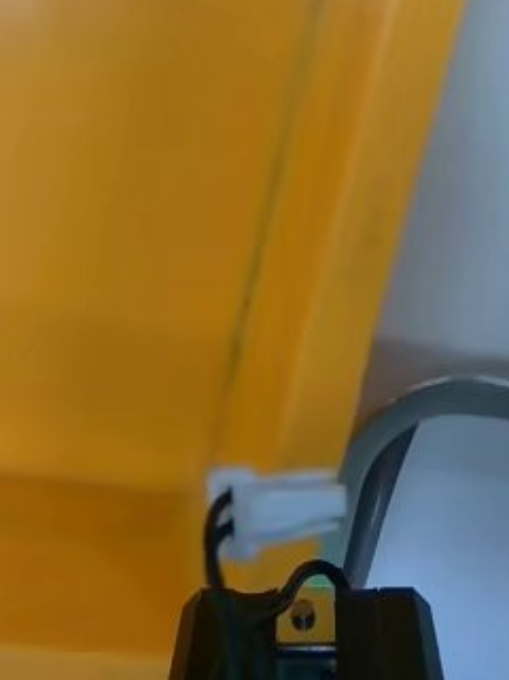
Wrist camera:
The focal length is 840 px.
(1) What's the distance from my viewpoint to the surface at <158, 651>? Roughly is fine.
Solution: The depth is 0.22 m.
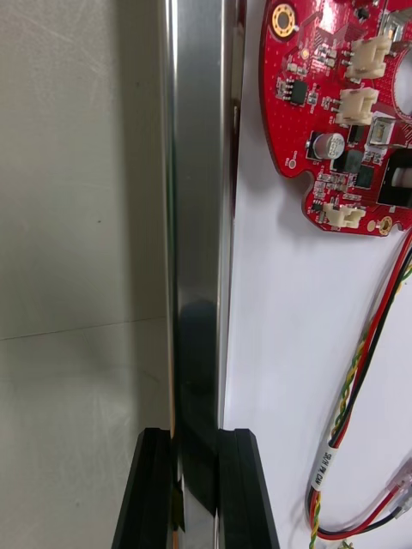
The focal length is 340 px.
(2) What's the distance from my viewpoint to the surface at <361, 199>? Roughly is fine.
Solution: The depth is 0.11 m.
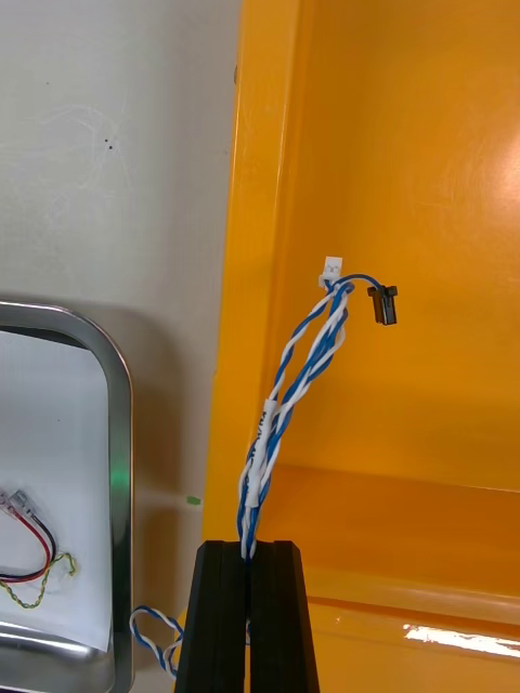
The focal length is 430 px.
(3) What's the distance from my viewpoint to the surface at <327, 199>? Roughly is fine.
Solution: The depth is 0.19 m.
